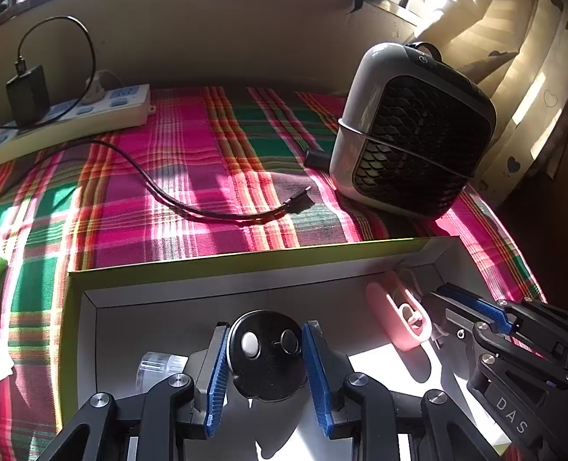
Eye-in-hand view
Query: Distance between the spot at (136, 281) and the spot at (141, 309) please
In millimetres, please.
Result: Around 23 mm.
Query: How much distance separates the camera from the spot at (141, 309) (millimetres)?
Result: Around 120 mm.
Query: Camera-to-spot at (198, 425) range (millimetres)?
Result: Around 56 mm.
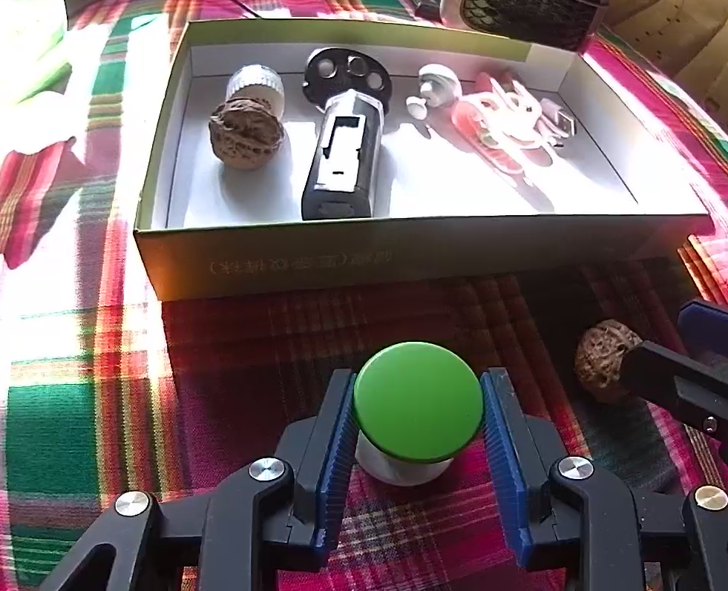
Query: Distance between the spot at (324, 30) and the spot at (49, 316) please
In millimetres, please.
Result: Around 191 mm.
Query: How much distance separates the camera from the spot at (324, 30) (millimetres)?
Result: Around 214 mm.
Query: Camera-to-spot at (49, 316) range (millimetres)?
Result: Around 139 mm.
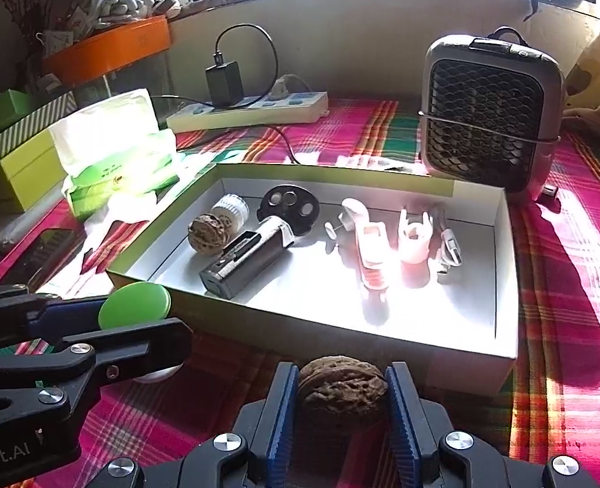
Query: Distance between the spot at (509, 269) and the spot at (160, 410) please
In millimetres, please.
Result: Around 208 mm.
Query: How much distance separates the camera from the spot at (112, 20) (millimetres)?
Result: Around 479 mm.
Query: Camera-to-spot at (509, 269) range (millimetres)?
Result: Around 174 mm.
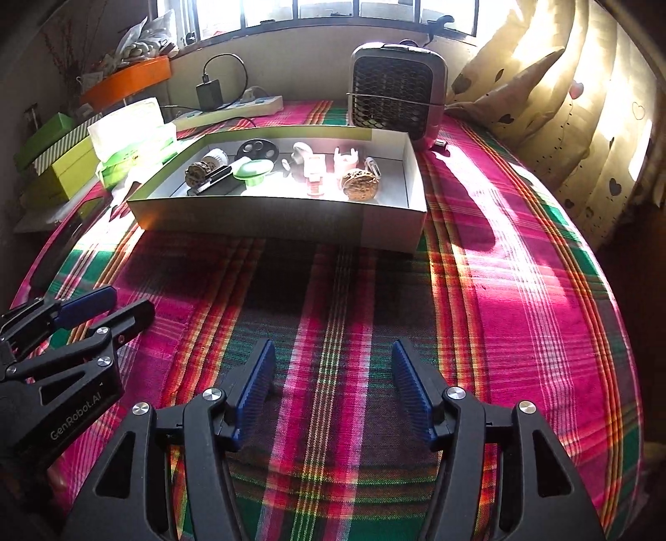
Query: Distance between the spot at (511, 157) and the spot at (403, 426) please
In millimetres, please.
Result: Around 429 mm.
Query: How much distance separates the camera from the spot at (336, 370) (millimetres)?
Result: Around 121 mm.
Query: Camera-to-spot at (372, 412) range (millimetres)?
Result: Around 107 mm.
